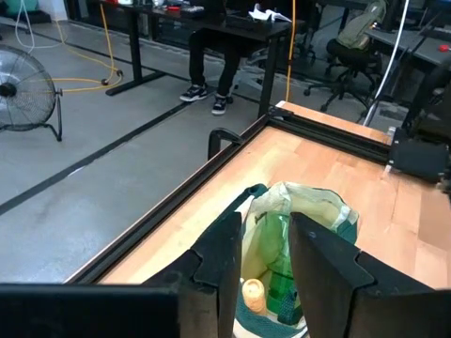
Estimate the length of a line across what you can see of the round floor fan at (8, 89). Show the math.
Actual size ≈ 53.7 cm
Endpoints: (8, 129), (10, 47)
Apparent size = √((10 - 8)² + (129 - 47)²) = 82 px
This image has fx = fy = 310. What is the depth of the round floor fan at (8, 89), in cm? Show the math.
Depth = focal length × actual size / apparent size = 310 × 53.7 / 82 = 203.0 cm
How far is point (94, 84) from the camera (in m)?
3.030
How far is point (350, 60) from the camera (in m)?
2.958
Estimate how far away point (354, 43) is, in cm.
290.8
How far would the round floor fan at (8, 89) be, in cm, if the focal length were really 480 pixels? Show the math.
Depth = focal length × actual size / apparent size = 480 × 53.7 / 82 = 314.3 cm
